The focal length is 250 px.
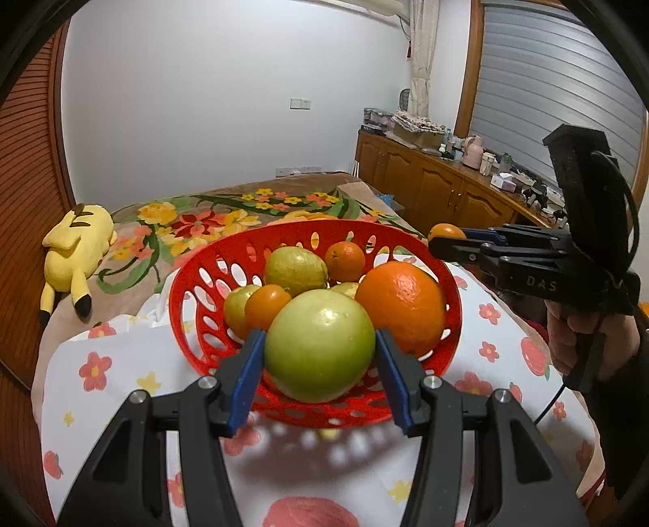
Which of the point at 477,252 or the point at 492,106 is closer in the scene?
the point at 477,252

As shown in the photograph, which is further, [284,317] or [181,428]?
[284,317]

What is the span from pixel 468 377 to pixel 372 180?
6.741 feet

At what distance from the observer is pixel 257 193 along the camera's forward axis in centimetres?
119.8

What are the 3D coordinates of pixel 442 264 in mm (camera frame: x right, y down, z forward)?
(121, -6, 230)

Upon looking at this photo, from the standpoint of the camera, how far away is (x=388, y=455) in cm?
17.5

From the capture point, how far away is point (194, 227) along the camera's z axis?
36.70 inches

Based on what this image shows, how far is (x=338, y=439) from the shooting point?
187 millimetres

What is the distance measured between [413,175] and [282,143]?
1.079 m

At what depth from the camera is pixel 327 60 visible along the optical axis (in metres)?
1.487

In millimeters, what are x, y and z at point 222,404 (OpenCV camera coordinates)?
(-33, 44, 68)

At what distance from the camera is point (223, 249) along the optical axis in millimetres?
242

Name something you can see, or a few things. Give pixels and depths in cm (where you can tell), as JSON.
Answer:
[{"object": "white flowered cloth", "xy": [106, 365]}, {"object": "green apple", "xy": [319, 345], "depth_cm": 9.6}, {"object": "red basket", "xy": [195, 284], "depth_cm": 20.0}]

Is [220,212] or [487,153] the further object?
[487,153]

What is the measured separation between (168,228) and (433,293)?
106.4 centimetres

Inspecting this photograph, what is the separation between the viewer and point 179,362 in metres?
0.223

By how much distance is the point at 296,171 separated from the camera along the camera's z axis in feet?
6.825

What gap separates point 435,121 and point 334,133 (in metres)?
0.909
